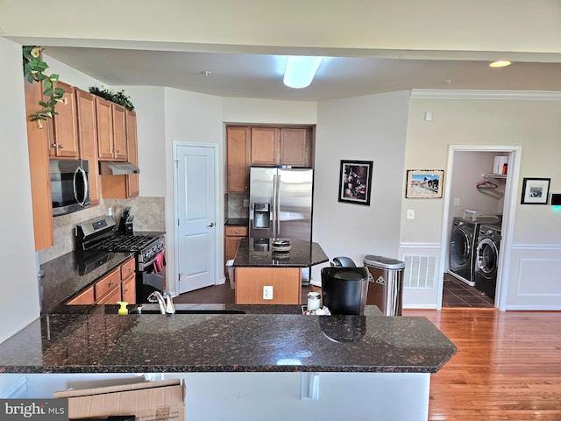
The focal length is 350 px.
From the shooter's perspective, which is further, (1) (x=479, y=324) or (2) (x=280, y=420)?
(1) (x=479, y=324)

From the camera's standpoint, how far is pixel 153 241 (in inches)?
141

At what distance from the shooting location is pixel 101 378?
3.91 ft

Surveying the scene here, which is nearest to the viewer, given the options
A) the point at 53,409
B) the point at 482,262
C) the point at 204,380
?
the point at 53,409

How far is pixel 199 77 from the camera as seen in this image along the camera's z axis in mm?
3512

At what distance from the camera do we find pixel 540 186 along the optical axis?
4051 millimetres

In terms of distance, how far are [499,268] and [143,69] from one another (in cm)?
457

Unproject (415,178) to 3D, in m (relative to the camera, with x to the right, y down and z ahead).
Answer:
(1.56, -0.37, 3.98)

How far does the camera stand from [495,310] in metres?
4.19

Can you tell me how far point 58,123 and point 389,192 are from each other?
11.0 ft

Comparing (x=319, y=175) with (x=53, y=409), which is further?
(x=319, y=175)

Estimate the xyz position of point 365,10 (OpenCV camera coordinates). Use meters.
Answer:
(0.34, -0.80, 1.37)

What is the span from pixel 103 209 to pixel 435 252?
3831mm

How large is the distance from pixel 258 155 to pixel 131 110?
181 cm

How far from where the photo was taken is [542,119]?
3953 mm

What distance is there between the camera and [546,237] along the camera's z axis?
4.12 m

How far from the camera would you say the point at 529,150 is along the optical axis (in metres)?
3.99

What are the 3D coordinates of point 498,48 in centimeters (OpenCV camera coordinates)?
(89, -66, 141)

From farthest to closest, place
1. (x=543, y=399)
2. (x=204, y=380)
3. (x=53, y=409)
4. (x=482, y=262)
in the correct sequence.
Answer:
(x=482, y=262) → (x=543, y=399) → (x=204, y=380) → (x=53, y=409)

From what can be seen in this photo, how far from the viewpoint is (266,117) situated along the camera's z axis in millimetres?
4770

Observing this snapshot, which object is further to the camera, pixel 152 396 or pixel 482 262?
pixel 482 262

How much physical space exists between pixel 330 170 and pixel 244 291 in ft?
7.90

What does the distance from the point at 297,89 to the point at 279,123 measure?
0.84 meters
